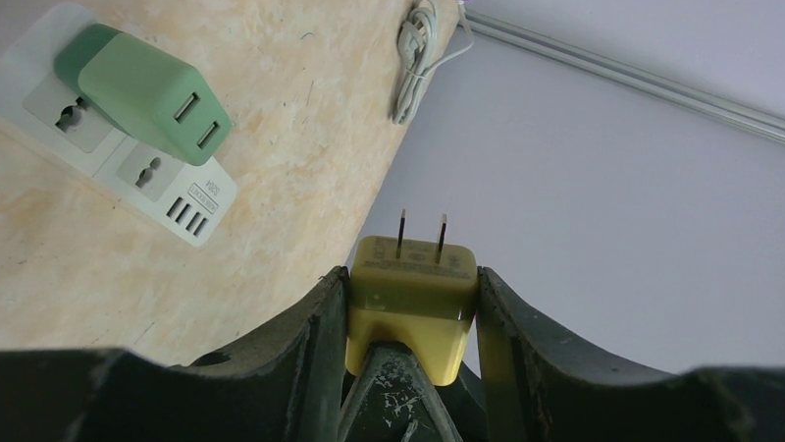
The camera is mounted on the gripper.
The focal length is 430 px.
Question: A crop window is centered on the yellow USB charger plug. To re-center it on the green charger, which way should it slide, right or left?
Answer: left

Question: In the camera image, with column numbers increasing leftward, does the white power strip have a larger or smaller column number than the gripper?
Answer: larger

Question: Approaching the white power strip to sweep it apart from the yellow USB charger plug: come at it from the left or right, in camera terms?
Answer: right

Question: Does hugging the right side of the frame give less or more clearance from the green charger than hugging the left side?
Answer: more

